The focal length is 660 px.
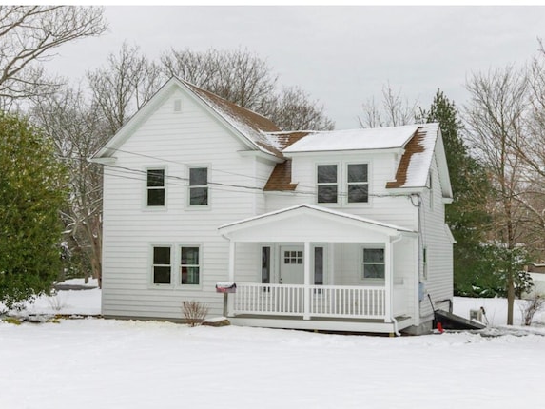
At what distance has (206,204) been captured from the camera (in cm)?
2092

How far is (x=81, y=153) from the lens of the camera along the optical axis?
3754cm

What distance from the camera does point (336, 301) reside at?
62.0 ft

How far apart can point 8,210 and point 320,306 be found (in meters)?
9.45

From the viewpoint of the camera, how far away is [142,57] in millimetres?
40562

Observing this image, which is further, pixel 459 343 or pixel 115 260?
pixel 115 260

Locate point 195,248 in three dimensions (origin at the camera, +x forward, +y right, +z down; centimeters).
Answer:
(2101, -243, 140)

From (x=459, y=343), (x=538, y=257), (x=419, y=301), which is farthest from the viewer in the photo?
(x=538, y=257)

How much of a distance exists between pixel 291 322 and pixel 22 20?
15875 millimetres

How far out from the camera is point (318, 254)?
67.2 ft

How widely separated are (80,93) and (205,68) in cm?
787

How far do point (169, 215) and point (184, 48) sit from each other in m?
24.4

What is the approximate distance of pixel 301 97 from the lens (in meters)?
47.6

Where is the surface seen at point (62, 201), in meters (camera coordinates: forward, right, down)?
(20.54, -6.47, -0.10)

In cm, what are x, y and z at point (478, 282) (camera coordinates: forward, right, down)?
(3565, 1114, 423)

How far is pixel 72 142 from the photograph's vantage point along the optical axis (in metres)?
37.5

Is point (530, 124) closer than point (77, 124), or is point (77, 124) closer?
point (530, 124)

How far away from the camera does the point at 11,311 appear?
2268 centimetres

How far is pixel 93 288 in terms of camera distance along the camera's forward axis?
3656cm

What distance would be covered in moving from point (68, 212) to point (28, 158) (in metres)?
21.8

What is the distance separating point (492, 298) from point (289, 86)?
2089 centimetres

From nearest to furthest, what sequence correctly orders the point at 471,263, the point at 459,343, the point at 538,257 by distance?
the point at 459,343 < the point at 538,257 < the point at 471,263
